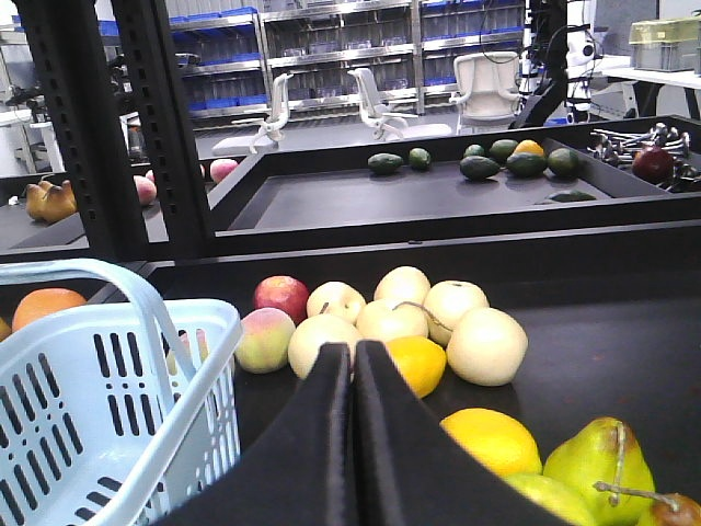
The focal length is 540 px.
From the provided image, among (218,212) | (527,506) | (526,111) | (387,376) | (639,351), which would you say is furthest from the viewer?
(526,111)

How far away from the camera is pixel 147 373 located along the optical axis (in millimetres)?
510

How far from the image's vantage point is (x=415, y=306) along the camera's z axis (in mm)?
632

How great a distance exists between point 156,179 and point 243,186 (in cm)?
51.6

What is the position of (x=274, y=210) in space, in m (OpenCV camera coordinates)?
(-0.174, -0.085, 1.279)

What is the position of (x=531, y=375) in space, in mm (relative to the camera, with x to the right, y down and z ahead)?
(199, 139, 590)

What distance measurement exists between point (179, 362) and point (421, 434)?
1.058 feet

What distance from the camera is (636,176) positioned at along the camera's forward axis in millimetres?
1142

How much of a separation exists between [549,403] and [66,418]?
18.15 inches

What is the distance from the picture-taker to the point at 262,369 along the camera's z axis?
0.635m

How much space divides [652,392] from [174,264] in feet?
2.117

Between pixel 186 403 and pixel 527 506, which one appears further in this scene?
pixel 186 403

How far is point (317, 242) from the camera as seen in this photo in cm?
91.2

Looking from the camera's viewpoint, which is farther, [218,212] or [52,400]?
[218,212]

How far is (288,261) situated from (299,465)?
0.744 metres

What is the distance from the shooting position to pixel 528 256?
2.583 feet

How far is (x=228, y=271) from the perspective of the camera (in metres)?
0.823

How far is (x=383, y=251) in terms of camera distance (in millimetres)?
796

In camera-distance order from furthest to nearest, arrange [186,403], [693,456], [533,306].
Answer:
[533,306], [693,456], [186,403]

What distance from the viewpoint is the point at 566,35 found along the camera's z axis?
2160 mm

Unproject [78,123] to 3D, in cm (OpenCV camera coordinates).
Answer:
(-39.4, -18.1, 80.0)

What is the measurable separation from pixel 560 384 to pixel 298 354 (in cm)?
27.7

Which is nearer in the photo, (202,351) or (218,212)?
(202,351)
